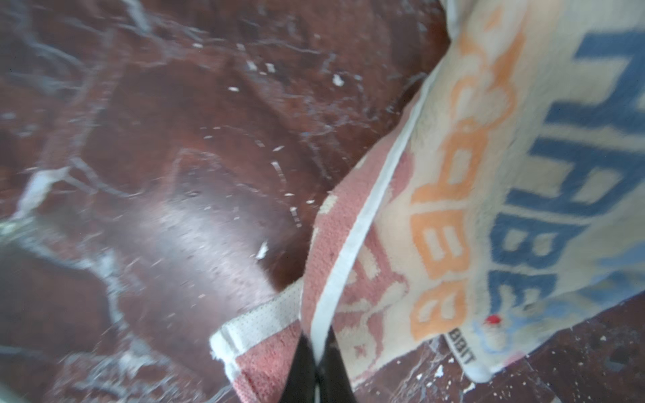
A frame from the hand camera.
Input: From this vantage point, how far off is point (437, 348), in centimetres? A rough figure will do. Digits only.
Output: 17
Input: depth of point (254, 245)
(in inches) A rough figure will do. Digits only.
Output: 6
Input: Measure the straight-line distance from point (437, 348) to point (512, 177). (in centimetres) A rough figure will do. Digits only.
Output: 12
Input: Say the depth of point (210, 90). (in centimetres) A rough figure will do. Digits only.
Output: 14
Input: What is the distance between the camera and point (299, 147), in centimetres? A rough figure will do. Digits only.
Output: 15
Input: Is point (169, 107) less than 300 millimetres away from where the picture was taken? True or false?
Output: true
